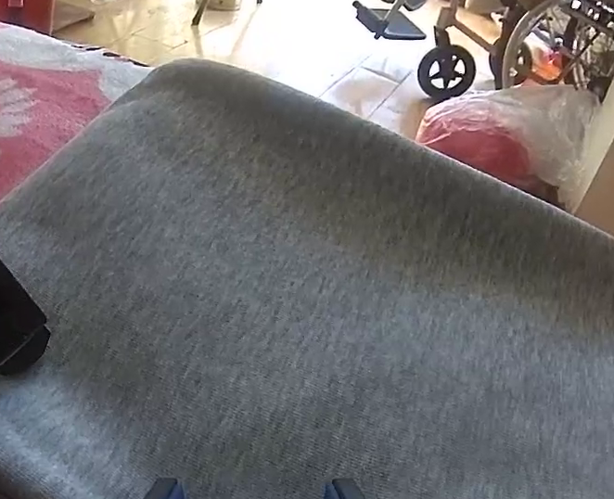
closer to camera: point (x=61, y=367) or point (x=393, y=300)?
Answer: point (x=61, y=367)
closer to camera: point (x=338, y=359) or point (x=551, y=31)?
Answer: point (x=338, y=359)
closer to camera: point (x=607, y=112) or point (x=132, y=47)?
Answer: point (x=607, y=112)
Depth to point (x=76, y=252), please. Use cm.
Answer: 21.1 centimeters
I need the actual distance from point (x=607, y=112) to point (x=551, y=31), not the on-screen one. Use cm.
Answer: 64.8 centimeters
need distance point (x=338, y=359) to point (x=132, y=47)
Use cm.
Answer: 163.9 centimeters
